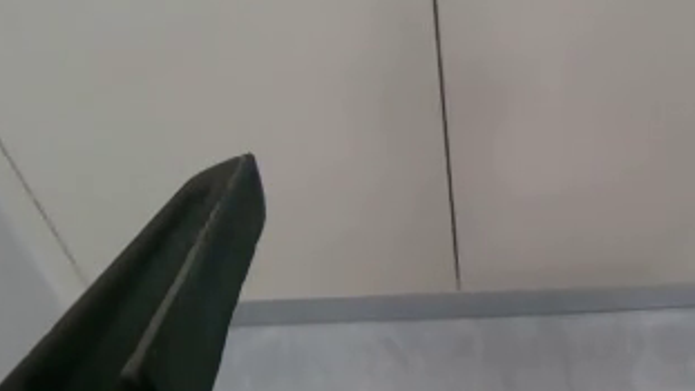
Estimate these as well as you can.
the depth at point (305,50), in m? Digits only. 0.606
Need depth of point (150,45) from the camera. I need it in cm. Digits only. 62.4
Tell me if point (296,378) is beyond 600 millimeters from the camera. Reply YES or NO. YES.
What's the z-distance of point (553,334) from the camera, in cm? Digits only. 83.4
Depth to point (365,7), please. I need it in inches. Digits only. 22.5
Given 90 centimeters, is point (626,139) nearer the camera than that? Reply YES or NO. YES.
